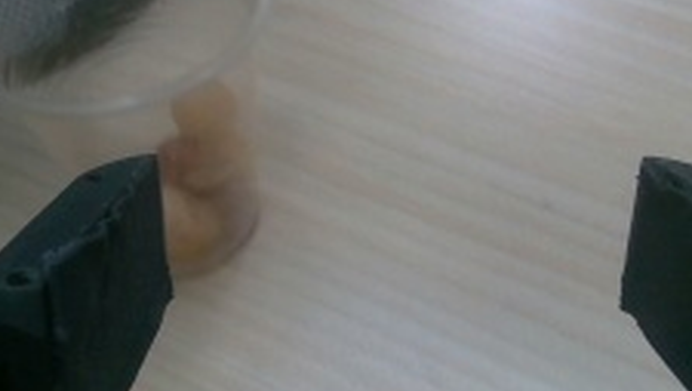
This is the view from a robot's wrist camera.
Q: Compare the depth of the spot at pixel (650, 374) and the spot at pixel (530, 100); which is closer to the camera?
A: spot at pixel (650, 374)
Q: Compare the depth of the spot at pixel (96, 297) and the spot at pixel (472, 229); which is closer to the camera?
A: spot at pixel (96, 297)
Q: distance from the spot at pixel (650, 374) to the spot at pixel (530, 100) (millimeters)? A rough figure will do.
A: 103
Q: What's the spatial distance between the spot at pixel (364, 290) and the spot at pixel (472, 229) (millimeters)? A rough figure will do.
A: 42
Q: Tell me the distance from the viewpoint to the spot at pixel (364, 290). Report lengths in millimeters. A rough figure will do.
A: 213
Q: does the camera sit more than 300 mm from the spot at pixel (419, 321)
A: No
Q: Give the depth of the spot at pixel (610, 355) relative to the camera. Report lengths in millimeters. A rough figure will do.
A: 204
